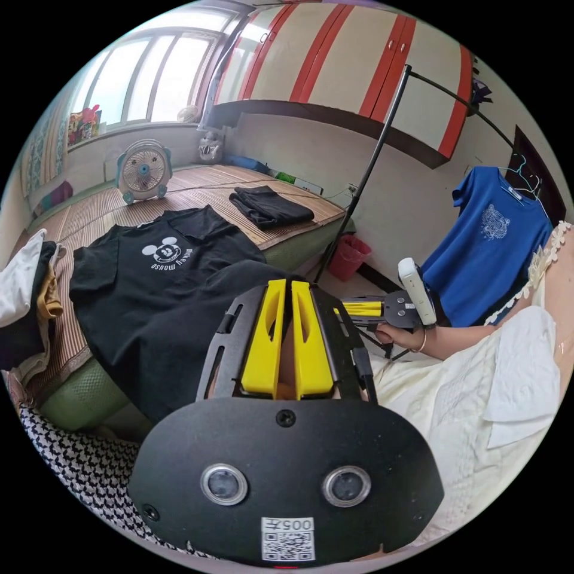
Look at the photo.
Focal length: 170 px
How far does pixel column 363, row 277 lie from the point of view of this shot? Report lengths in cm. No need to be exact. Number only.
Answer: 166
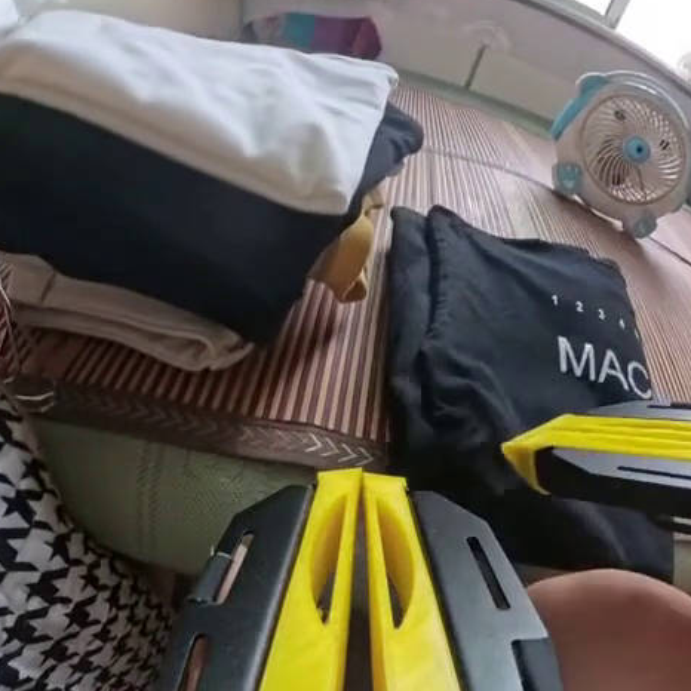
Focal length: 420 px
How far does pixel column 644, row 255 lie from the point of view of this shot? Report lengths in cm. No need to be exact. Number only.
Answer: 74
